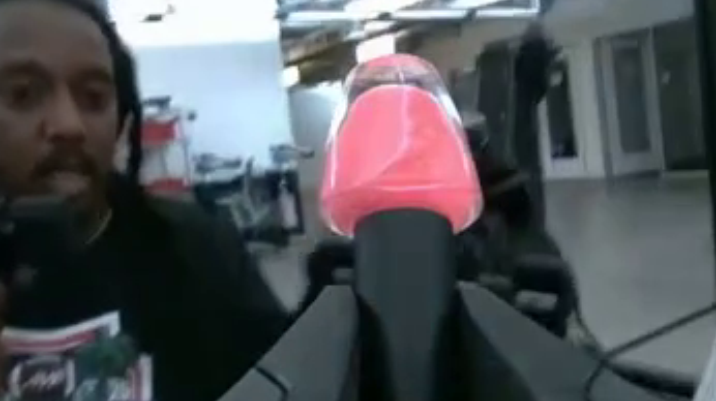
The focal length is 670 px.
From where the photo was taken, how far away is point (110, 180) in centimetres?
58.4

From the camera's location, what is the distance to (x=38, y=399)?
1.681 feet

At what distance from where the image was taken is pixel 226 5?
4.514 m

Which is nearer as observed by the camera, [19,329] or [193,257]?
[19,329]

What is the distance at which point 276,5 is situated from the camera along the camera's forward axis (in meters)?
4.612

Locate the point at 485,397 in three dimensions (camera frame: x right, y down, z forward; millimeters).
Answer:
(16, 25, 84)

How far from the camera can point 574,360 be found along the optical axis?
78mm

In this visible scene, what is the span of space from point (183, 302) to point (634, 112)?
177.05 inches

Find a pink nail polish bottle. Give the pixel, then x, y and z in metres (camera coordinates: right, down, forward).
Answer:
(398, 149), at (0.006, -0.008, 0.109)

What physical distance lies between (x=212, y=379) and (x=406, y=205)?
0.523m

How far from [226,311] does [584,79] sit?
4.463 metres

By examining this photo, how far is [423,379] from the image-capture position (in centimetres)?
9.2

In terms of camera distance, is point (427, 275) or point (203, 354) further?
point (203, 354)

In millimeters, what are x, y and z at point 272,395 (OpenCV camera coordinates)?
(-9, 20, 68)

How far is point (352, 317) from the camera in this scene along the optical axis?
0.301ft

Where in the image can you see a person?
[52,319]

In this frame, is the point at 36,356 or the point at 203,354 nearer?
the point at 36,356

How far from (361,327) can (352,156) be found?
2.9 centimetres

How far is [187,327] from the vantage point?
23.04 inches
